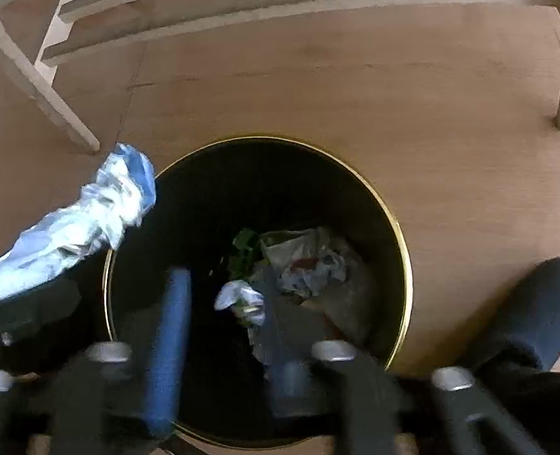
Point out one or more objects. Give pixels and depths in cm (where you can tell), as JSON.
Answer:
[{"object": "crumpled blue-white wrapper", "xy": [69, 237], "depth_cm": 14.5}, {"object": "white paper strip", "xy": [244, 297]}]

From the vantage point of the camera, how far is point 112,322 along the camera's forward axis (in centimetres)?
30.2

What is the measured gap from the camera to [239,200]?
41.7 cm

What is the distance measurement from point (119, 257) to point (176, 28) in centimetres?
27.2

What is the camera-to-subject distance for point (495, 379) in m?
0.32

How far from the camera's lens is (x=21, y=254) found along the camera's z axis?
0.14 meters

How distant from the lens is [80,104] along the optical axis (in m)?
0.70

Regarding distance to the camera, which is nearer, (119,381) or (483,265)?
(119,381)

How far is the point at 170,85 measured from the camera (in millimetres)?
649

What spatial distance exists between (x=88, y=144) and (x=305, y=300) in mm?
467

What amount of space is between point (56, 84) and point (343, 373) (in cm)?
91.2

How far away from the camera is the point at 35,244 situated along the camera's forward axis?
0.14 meters

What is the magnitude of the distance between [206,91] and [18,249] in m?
0.55

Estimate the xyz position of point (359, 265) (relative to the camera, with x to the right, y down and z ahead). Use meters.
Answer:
(0.091, 0.044, 0.441)

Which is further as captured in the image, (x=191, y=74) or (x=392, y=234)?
(x=191, y=74)

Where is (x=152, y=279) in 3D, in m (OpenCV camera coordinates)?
(-0.123, 0.052, 0.366)

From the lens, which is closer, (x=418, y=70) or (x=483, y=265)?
(x=483, y=265)

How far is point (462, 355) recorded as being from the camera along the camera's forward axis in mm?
415
